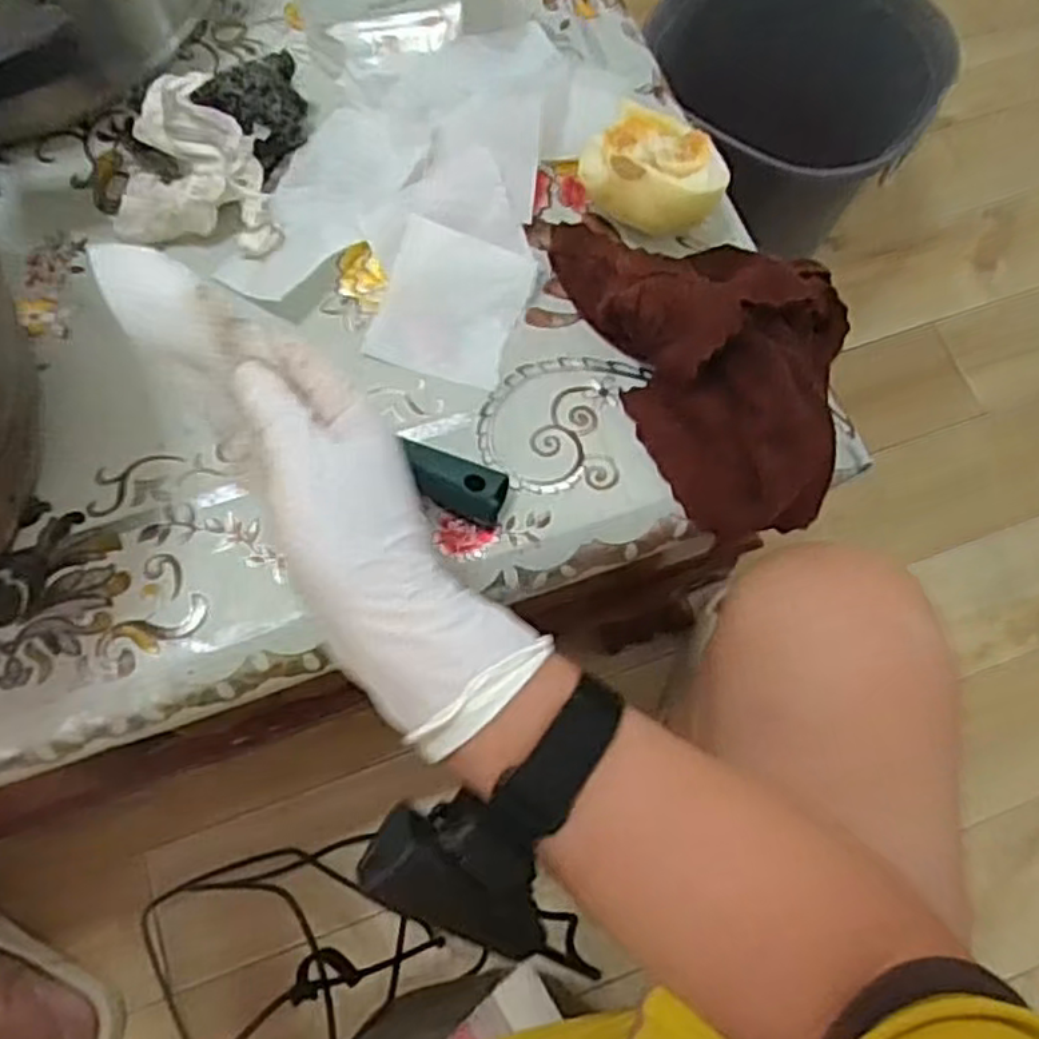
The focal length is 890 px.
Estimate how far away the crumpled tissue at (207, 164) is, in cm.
47.5
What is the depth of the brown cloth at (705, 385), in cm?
47.2
